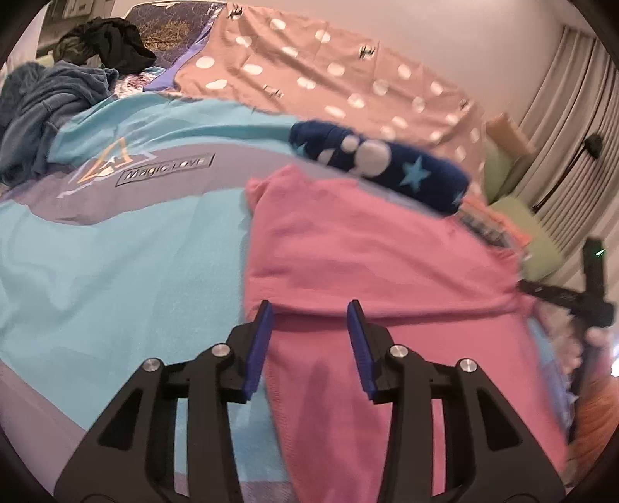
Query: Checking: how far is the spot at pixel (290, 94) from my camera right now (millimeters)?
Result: 643 mm
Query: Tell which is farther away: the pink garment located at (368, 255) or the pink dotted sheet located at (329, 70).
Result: The pink dotted sheet
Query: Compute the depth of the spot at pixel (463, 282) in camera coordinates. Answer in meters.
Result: 0.243 m
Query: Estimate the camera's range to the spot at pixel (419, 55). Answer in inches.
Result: 32.5 in
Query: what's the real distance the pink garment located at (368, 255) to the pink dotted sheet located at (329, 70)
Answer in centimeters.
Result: 89.8 cm
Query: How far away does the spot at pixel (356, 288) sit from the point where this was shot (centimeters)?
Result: 17.7 cm
